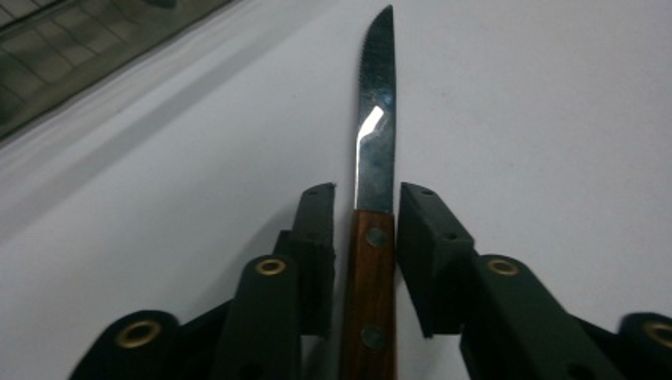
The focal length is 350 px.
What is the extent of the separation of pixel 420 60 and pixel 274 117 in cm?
6.9

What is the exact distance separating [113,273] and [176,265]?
0.018m

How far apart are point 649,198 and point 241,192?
0.149 meters

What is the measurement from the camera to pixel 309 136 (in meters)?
0.127

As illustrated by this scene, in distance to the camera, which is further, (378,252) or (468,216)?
(468,216)

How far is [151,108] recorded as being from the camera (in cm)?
12.7

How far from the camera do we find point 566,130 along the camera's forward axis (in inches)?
5.44

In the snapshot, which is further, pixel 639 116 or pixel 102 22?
pixel 639 116

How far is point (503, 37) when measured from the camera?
0.160 meters

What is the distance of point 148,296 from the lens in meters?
0.099

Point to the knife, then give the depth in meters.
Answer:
(373, 238), 0.093 meters

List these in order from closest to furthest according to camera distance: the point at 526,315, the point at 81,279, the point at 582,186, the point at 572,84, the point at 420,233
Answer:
1. the point at 526,315
2. the point at 420,233
3. the point at 81,279
4. the point at 582,186
5. the point at 572,84

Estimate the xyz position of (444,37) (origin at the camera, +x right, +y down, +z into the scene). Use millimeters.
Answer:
(49, -70, 156)

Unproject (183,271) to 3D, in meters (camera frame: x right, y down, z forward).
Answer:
(-0.046, 0.024, 0.103)

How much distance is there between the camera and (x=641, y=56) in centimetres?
16.2

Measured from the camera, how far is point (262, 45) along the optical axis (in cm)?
14.5

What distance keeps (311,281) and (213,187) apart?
0.059m

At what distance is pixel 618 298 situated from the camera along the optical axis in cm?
10.9
